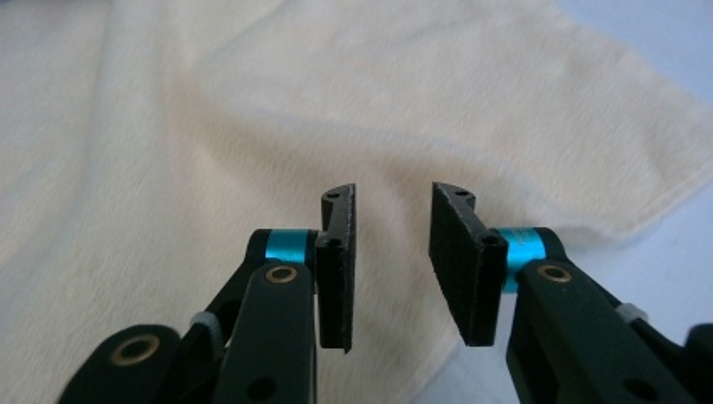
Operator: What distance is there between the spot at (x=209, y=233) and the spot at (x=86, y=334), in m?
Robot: About 0.055 m, straight-line.
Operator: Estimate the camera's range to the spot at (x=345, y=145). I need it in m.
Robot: Around 0.171 m.
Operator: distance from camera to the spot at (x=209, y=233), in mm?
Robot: I'd estimate 151 mm.
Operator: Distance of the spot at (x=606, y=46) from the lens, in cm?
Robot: Close to 20.1 cm.
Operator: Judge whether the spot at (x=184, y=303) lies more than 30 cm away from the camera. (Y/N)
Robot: N.
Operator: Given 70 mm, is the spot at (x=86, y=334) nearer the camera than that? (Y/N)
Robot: N.
